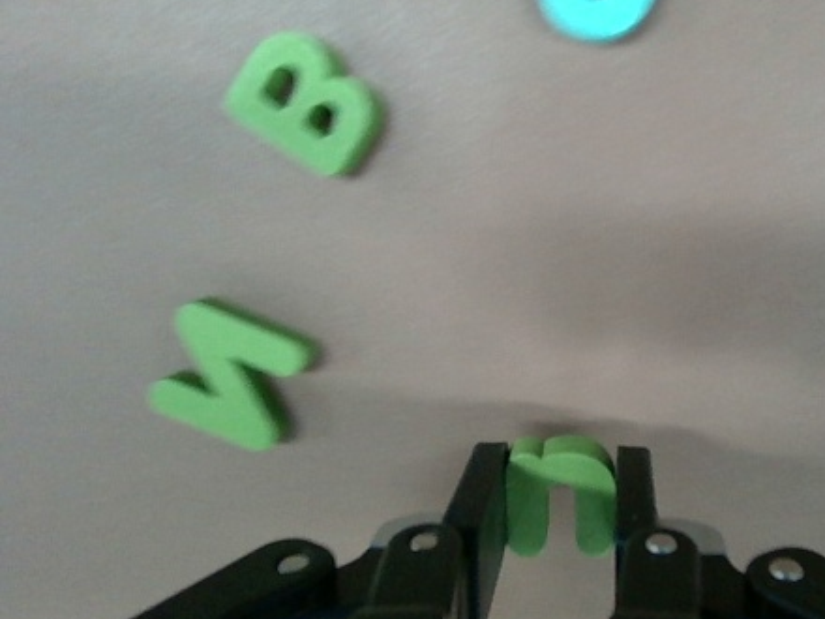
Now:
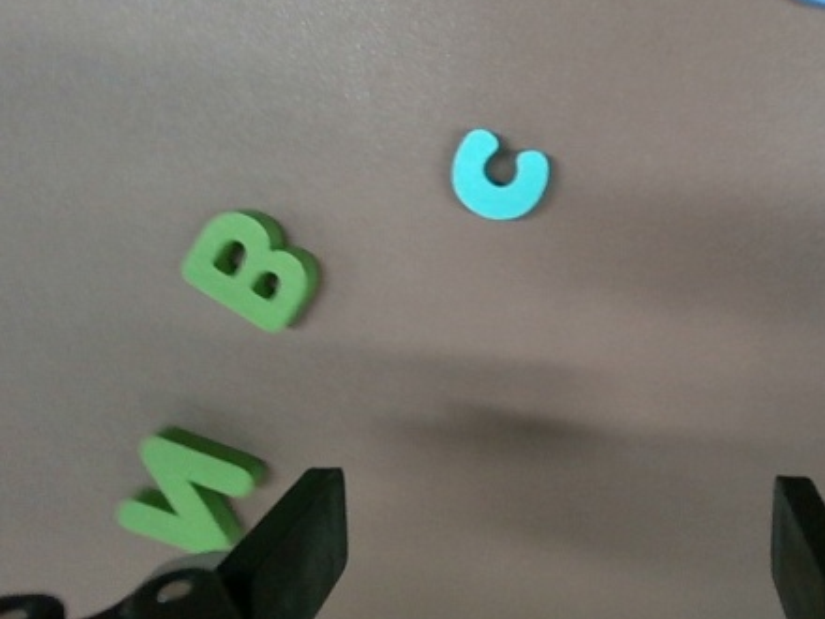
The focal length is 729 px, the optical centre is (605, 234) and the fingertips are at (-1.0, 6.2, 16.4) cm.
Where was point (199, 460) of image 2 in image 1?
[243, 335]
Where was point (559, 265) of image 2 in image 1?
[668, 95]
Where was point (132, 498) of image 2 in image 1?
[166, 379]
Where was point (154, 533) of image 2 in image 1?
[191, 419]
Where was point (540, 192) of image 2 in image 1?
[649, 1]
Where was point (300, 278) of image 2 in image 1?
[360, 113]
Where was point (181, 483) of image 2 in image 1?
[222, 362]
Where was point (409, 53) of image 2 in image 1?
out of view
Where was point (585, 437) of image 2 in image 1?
[699, 308]
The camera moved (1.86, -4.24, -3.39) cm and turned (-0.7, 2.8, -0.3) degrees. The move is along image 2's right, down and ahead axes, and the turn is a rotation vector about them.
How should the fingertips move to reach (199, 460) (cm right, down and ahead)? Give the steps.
Same point in image 1: (243, 335)
Lens distortion: small
Without the rotation = (243, 335) rotated by (0.7, -2.8, 0.3) degrees = (198, 326)
Shift in y = 326 - 460 = -134 px
Pixels from centre = 326 - 234 = 92 px
Depth = (focal length * move down - pixels from centre * move ahead) / shift = (729 * (-4.24) - 92 * (-3.39)) / (-134) = (-3090.96 - (-311.88)) / (-134) = -2779.08 / (-134) = 20.7 cm
Right of the camera ≈ -11.7 cm
Down from the camera ≈ 6.5 cm
From the fingertips = (right, down, depth) - fingertips = (-11.7, 6.5, 20.7) - (-1.0, 6.2, 16.4) = (-10.7, 0.3, 4.3) cm
Would closing now pinch that exact spot? no
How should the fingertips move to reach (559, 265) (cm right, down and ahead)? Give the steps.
Same point in image 1: (668, 95)
Lens distortion: small
Without the rotation = (668, 95) rotated by (0.7, -2.8, 0.3) degrees = (633, 86)
Shift in y = 86 - 265 = -179 px
Pixels from centre = 86 - 234 = -148 px
Depth = (focal length * move down - pixels from centre * move ahead) / shift = (729 * (-4.24) - (-148) * (-3.39)) / (-179) = (-3090.96 - 501.72) / (-179) = -3592.68 / (-179) = 20.1 cm
Right of the camera = (x - centre x) * depth / focal length = (559 - 605) * 20.1 / 729 = -1.3 cm
Down from the camera = (y - centre y) * depth / focal length = (265 - 234) * 20.1 / 729 = 0.9 cm
From the fingertips = (right, down, depth) - fingertips = (-1.3, 0.9, 20.1) - (-1.0, 6.2, 16.4) = (-0.3, -5.3, 3.7) cm
Would closing now pinch that exact spot? no
